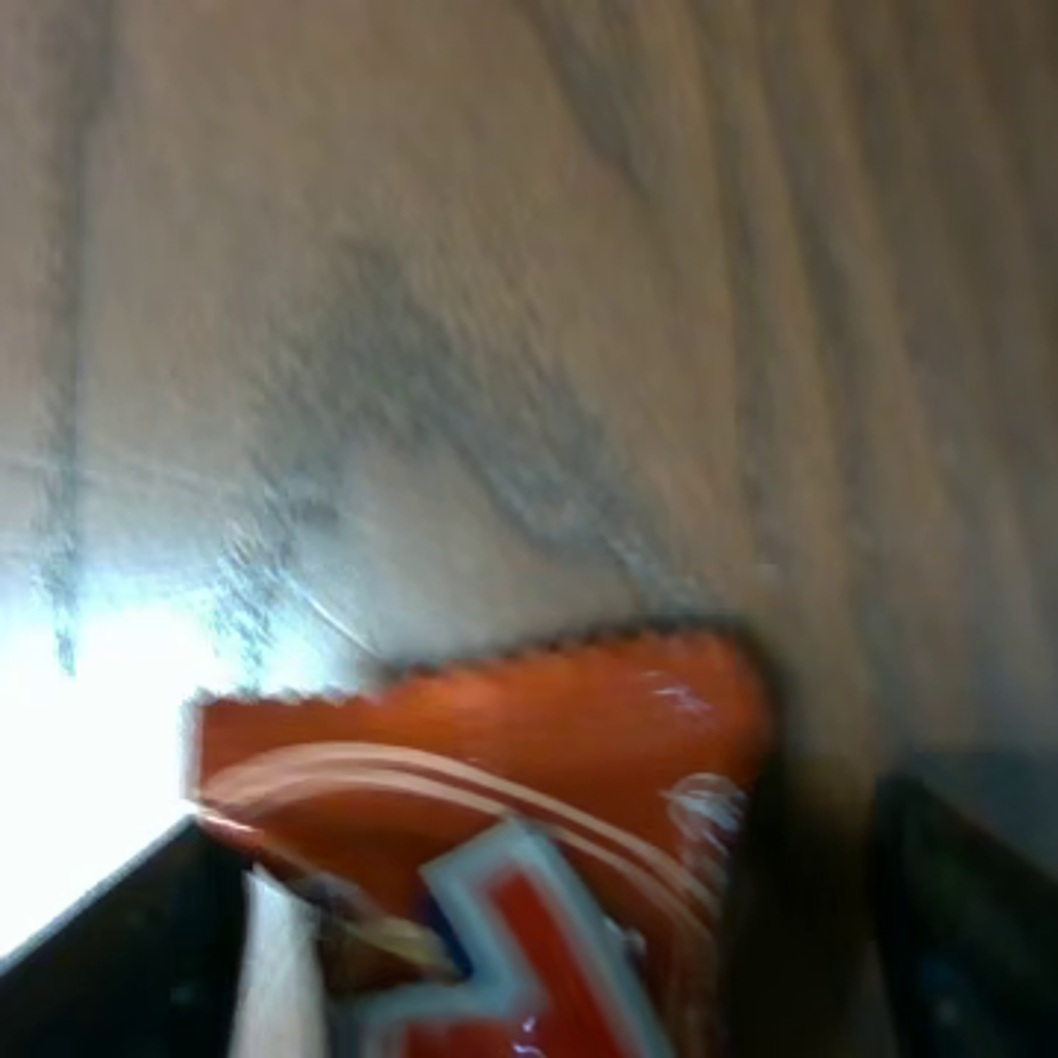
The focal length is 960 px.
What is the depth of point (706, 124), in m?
0.105
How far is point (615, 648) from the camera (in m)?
0.095
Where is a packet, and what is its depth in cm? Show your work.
Location: (492, 809)
Endpoints: (233, 844), (730, 844)
Size in the image = 730 − 233 = 497 px
True size ≈ 4.6 cm
Distance = focal length × true size / size in the image = 960 × 4.6 / 497 = 8.9 cm
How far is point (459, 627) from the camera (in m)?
0.105
